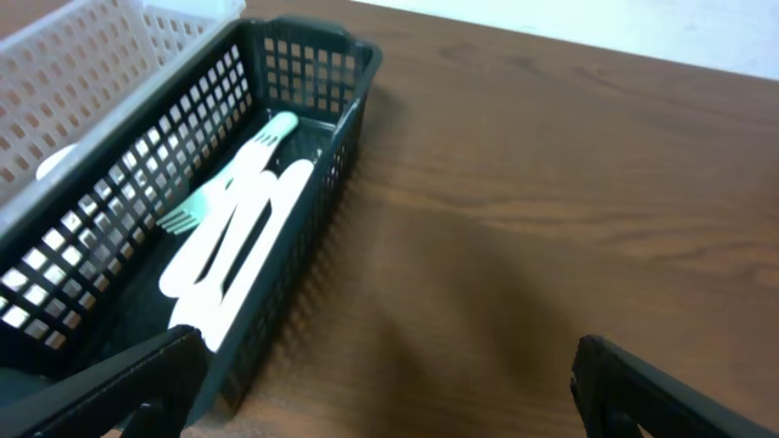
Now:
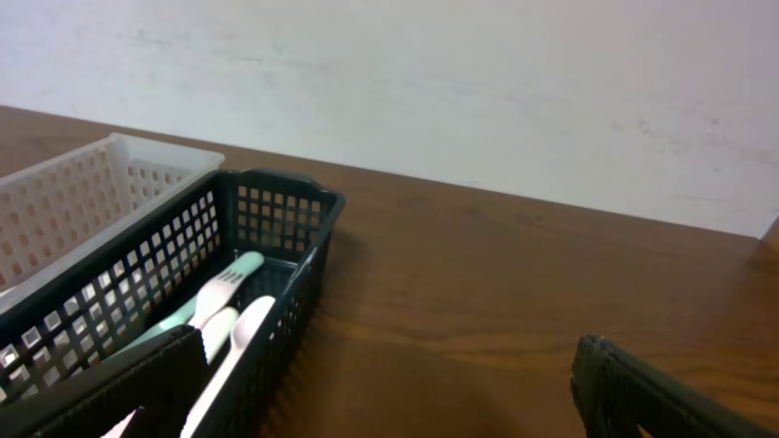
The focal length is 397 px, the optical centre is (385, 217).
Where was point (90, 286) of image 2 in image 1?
[130, 154]
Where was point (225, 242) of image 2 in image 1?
[257, 101]
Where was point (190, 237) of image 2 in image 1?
[220, 99]
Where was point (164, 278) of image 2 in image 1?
[201, 142]
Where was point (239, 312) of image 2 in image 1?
[277, 174]
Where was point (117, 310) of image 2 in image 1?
[161, 176]
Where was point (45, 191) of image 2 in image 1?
[65, 45]
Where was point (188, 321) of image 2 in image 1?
[229, 185]
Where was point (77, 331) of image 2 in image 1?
[127, 197]
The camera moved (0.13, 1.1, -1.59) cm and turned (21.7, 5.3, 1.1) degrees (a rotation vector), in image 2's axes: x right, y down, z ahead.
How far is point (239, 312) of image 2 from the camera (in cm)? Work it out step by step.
In image 1: (277, 174)
Lens distortion: small
With the camera's turn undone = (277, 174) rotated by (-21.7, -5.3, -1.1) degrees = (232, 331)
Shift in y = 331 - 312 = 19 px
Pixels from centre = 331 - 217 = 114 px
Depth = (focal length * move down - pixels from centre * move ahead) / shift = (397 * 1.1 - 114 * (-1.59)) / 19 = (436.7 - (-181.26)) / 19 = 617.96 / 19 = 32.5 cm
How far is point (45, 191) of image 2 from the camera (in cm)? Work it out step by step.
In image 1: (65, 45)
Lens distortion: small
With the camera's turn undone = (65, 45) rotated by (-21.7, -5.3, -1.1) degrees = (29, 205)
Shift in x = 29 - 45 = -16 px
Pixels from centre = 29 - 385 = -356 px
Depth = (focal length * move right - pixels from centre * move ahead) / shift = (397 * 0.13 - (-356) * (-1.59)) / (-16) = (51.61 - 566.04) / (-16) = -514.43 / (-16) = 32.2 cm
